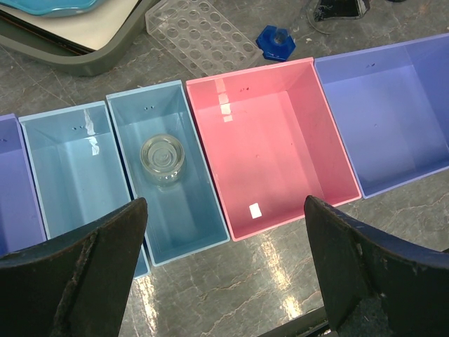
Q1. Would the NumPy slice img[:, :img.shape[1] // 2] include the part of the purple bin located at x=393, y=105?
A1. No

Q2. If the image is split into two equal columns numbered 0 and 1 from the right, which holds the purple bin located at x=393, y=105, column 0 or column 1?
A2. Column 0

